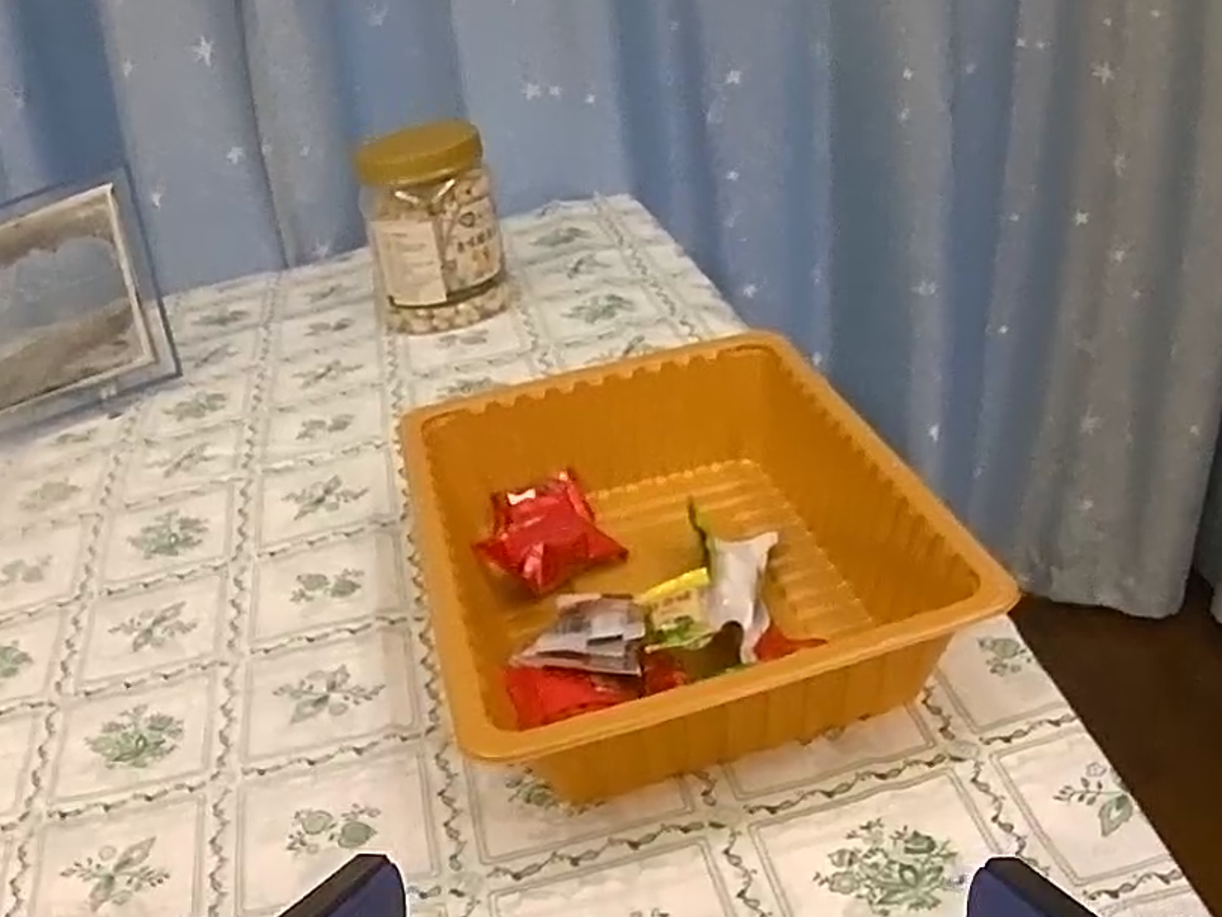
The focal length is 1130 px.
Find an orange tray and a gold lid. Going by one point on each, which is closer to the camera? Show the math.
Orange tray: at (735, 429), depth ≈ 62.8 cm
Gold lid: at (433, 150), depth ≈ 75.5 cm
Compare the depths: 62.8 < 75.5
Closer to the camera: orange tray
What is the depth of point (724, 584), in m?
0.502
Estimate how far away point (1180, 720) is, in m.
1.488
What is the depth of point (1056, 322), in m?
1.399
